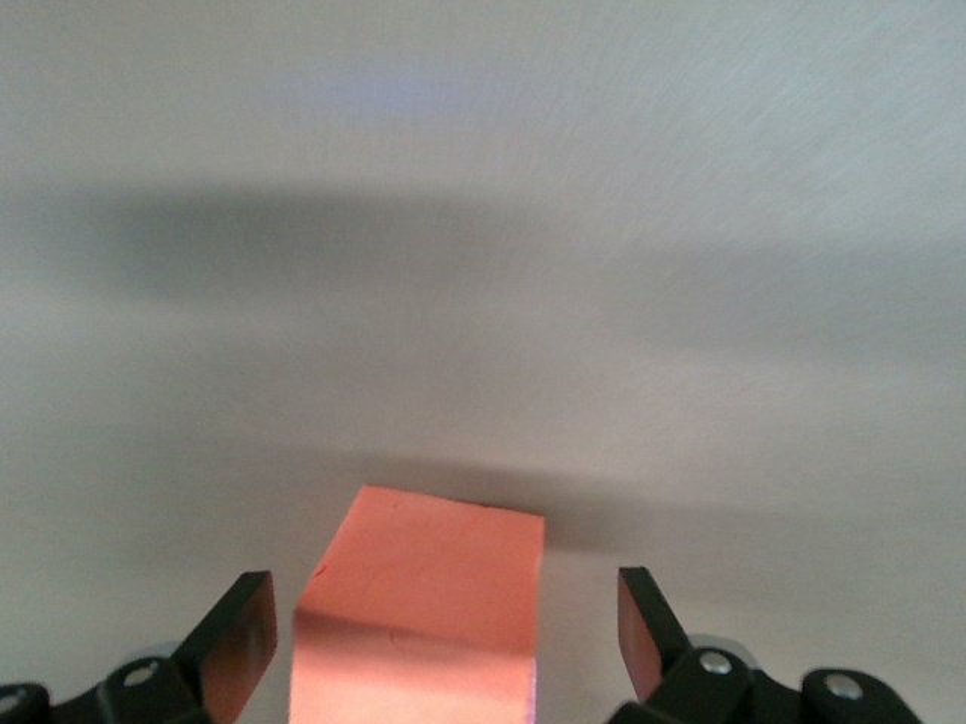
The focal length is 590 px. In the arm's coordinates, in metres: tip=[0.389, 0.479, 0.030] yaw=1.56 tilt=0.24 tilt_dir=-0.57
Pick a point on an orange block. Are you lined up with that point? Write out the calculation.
Orange block: at (424, 605)
Spot straight below the gripper: (448, 576)
Offset right in the image ≈ -0.002 m
Offset up in the image ≈ 0.007 m, after correcting for the viewing angle (in raw pixels, the point is below the landing spot)
Image right, in the arm's axes = (cos(yaw), sin(yaw)) = (cos(1.56), sin(1.56)) = (0.011, 1.000)
Image up, in the arm's axes = (-sin(yaw), cos(yaw)) = (-1.000, 0.011)
Move = offset right × image right + offset up × image up = -0.002 × (0.011, 1.000) + 0.007 × (-1.000, 0.011) = (-0.007, -0.002) m
Target = tip + move = (0.389, 0.479) + (-0.007, -0.002) = (0.382, 0.477) m
Length of the move = √((-0.007)² + (-0.002)²) = 0.007 m
Lined up (within 0.02 m)? 0.007 < 0.02, so yes
